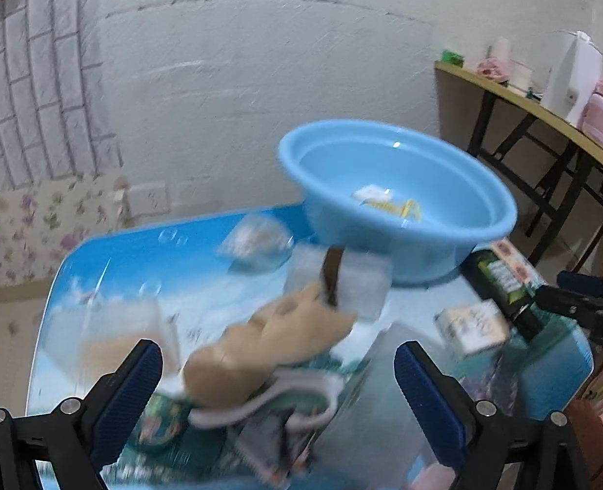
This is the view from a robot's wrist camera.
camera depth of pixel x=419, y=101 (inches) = 31
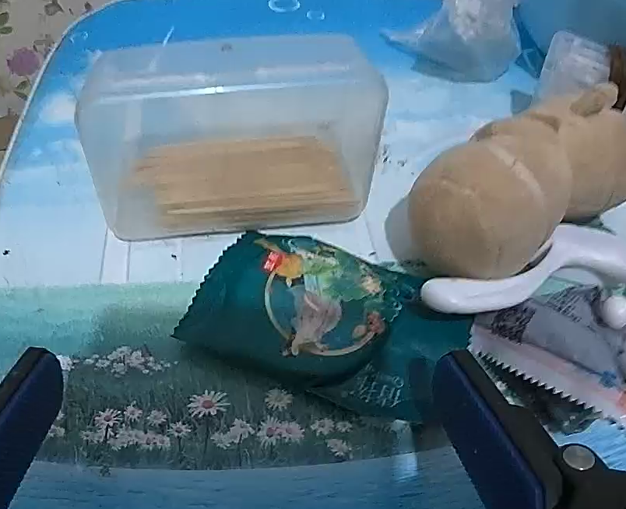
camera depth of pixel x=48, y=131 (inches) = 7
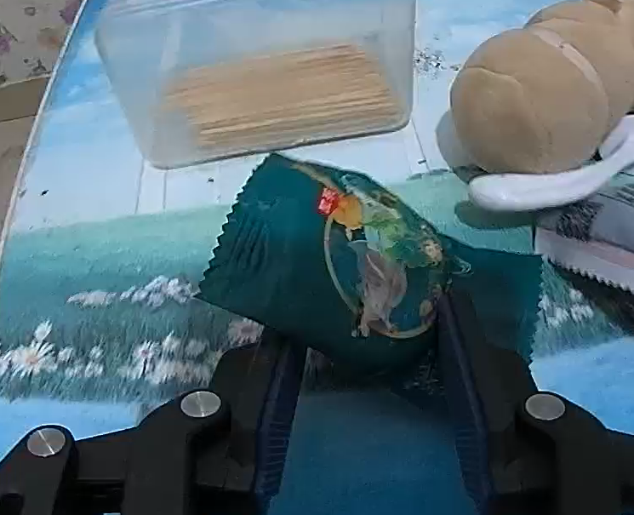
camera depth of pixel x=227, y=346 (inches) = 6
